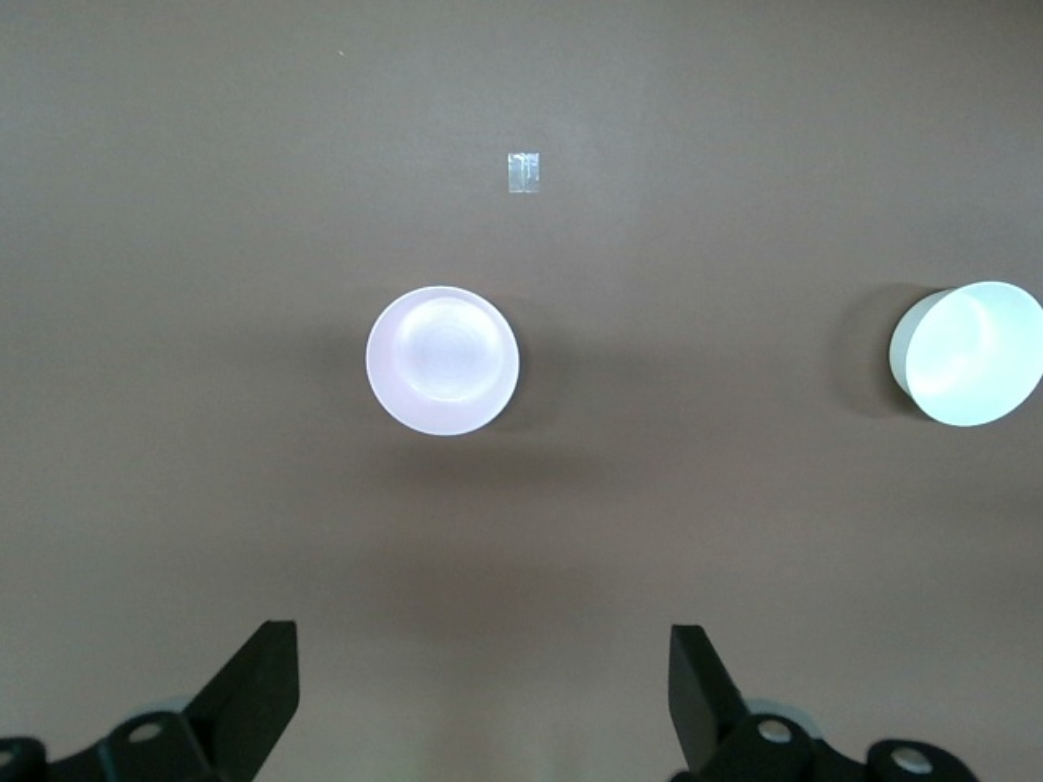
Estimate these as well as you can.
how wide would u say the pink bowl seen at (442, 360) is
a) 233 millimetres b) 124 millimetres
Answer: b) 124 millimetres
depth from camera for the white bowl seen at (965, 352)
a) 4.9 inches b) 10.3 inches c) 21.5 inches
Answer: c) 21.5 inches
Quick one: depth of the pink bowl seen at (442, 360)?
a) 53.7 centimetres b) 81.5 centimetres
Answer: a) 53.7 centimetres
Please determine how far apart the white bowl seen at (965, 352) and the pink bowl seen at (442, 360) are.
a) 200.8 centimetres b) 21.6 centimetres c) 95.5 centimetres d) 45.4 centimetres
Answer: d) 45.4 centimetres
